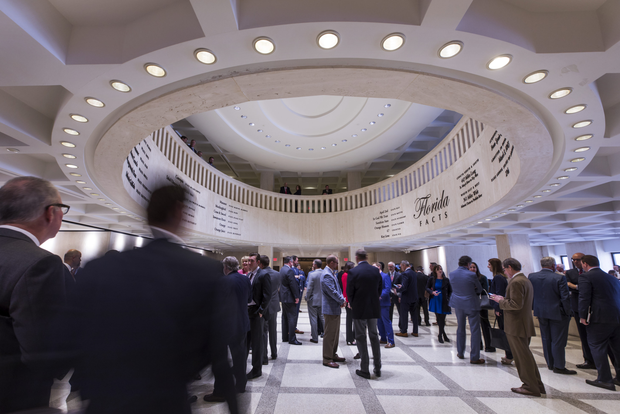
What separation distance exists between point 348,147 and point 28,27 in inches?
402

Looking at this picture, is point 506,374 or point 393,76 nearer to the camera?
point 393,76

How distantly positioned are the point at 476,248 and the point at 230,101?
1694cm

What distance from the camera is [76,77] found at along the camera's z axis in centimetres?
255

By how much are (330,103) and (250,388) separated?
26.5 ft

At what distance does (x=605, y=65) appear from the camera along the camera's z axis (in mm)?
2387

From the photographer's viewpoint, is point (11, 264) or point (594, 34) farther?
point (594, 34)

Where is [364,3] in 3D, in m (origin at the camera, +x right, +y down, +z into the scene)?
(0.38, -1.43, 2.03)

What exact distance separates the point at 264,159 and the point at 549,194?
31.8ft

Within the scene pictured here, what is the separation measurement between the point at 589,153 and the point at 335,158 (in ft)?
29.9

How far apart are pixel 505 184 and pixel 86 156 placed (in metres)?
7.23

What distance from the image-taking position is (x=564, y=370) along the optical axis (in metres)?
3.99

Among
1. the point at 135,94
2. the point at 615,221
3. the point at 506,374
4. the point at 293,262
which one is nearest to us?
the point at 135,94

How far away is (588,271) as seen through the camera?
3959mm

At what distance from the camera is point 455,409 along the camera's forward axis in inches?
117

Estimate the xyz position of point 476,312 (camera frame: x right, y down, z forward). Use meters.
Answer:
(2.61, 1.65, 4.50)

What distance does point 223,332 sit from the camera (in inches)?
40.0

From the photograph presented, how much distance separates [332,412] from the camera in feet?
9.55

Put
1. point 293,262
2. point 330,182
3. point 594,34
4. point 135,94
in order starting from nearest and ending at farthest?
point 594,34, point 135,94, point 293,262, point 330,182

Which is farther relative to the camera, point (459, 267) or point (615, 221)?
point (615, 221)

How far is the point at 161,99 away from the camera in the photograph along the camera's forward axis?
291cm

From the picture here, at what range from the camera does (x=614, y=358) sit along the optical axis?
4000 mm

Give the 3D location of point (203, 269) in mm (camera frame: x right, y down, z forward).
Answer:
(-375, 222, 1016)
